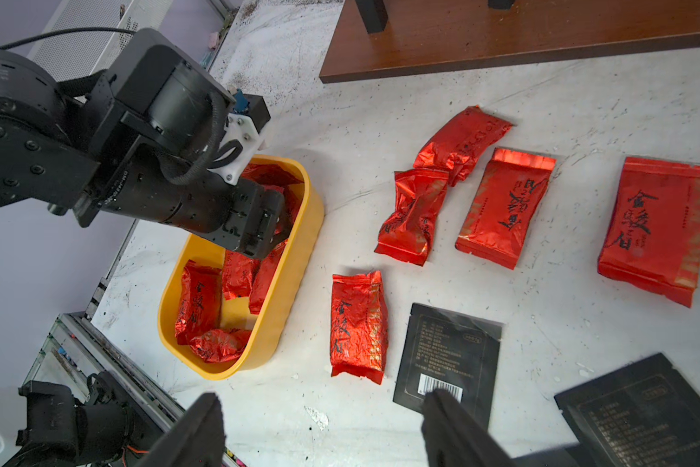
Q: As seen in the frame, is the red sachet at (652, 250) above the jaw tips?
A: Yes.
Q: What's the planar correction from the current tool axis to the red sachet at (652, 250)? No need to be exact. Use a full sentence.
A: Aligning the claw with the red sachet at (652, 250) in the tool frame takes 25 cm to the right and 3 cm down.
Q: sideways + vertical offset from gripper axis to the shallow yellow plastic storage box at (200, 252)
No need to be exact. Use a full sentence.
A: The sideways and vertical offset from the gripper's axis to the shallow yellow plastic storage box at (200, 252) is 17 cm to the left and 13 cm down.
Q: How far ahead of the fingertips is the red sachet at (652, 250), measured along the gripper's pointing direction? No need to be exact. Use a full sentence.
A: To be level with the red sachet at (652, 250), the gripper must still advance 14 cm.
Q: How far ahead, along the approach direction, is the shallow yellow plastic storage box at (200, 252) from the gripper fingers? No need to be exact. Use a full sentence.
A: In the gripper's forward direction, the gap from the tips to the shallow yellow plastic storage box at (200, 252) measures 30 cm.
